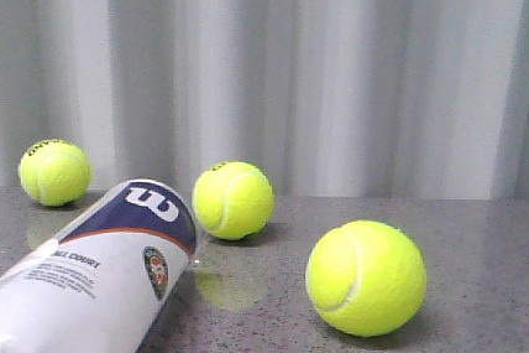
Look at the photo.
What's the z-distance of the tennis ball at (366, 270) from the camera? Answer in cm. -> 32.5
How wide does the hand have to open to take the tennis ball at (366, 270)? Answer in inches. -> 2.6
